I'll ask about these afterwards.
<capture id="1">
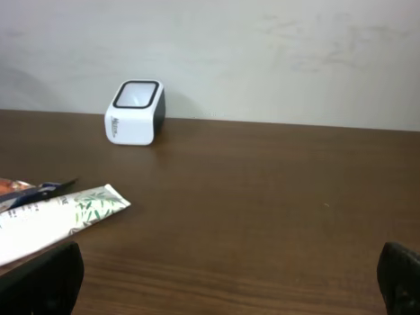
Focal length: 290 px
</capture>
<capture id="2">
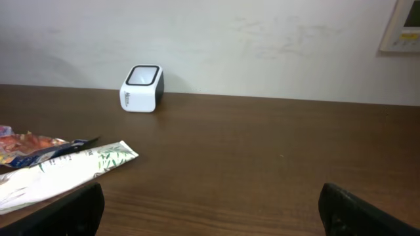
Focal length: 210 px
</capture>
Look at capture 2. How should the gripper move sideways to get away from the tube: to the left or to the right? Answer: right
